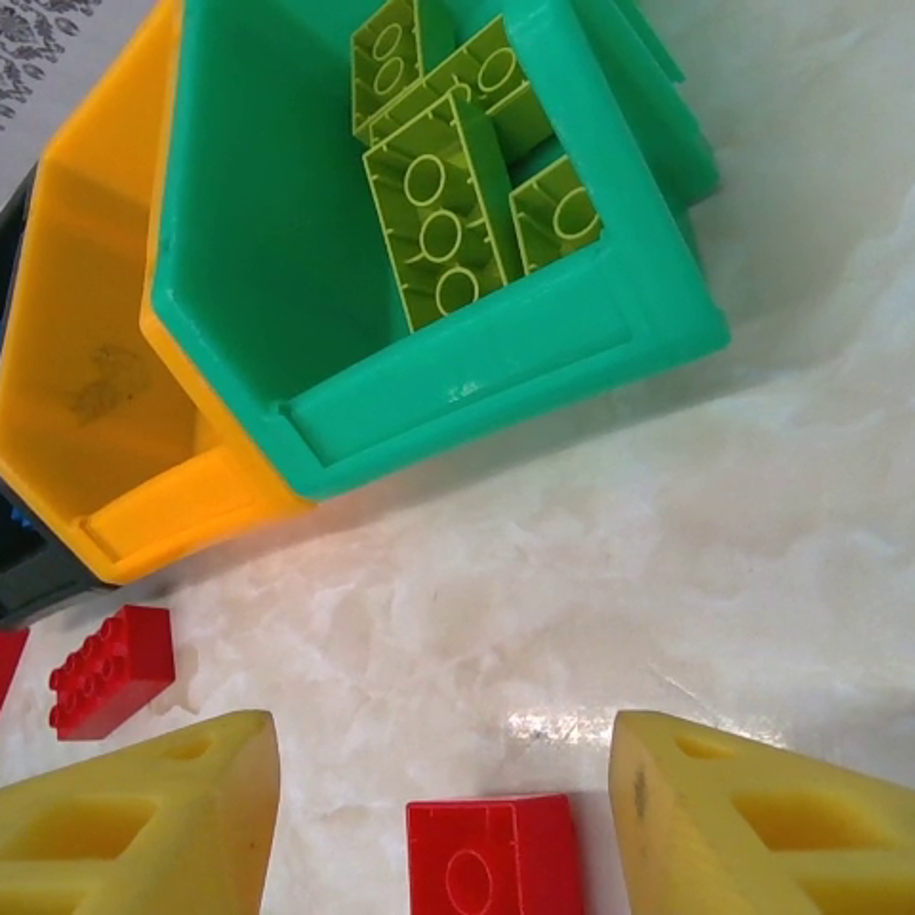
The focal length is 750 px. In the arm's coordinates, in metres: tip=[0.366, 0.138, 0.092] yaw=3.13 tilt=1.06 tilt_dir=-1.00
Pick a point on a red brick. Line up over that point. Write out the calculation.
Red brick: pixel (492, 868)
Where the gripper would land: (726, 749)
Error right in the image ≈ -0.041 m
Error up in the image ≈ -0.022 m
Image right, in the arm's axes = (cos(yaw), sin(yaw)) = (cos(3.13), sin(3.13)) = (-1.000, 0.012)
Image up, in the arm's axes = (-sin(yaw), cos(yaw)) = (-0.012, -1.000)
Move = error right × image right + error up × image up = -0.041 × (-1.000, 0.012) + (-0.022) × (-0.012, -1.000) = (0.041, 0.022) m
Goal = tip + move = (0.366, 0.138) + (0.041, 0.022) = (0.407, 0.160) m
Length of the move = √(0.041² + 0.022²) = 0.047 m
Already lined up (within 0.02 m)? 0.047 ≥ 0.02, so no
